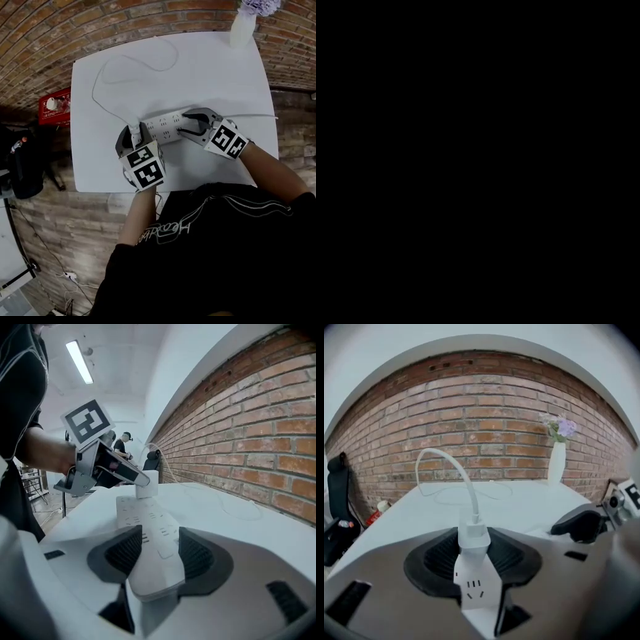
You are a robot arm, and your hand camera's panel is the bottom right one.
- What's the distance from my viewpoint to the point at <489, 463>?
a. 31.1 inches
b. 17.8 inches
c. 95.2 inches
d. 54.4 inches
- b
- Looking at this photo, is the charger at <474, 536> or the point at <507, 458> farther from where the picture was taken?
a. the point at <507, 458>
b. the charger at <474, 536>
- a
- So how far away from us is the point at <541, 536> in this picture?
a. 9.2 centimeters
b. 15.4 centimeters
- b
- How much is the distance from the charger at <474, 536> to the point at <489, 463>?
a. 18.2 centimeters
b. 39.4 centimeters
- b
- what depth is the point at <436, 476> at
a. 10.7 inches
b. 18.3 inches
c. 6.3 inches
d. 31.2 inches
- b
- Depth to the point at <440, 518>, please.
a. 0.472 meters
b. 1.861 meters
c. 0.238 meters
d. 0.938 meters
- c
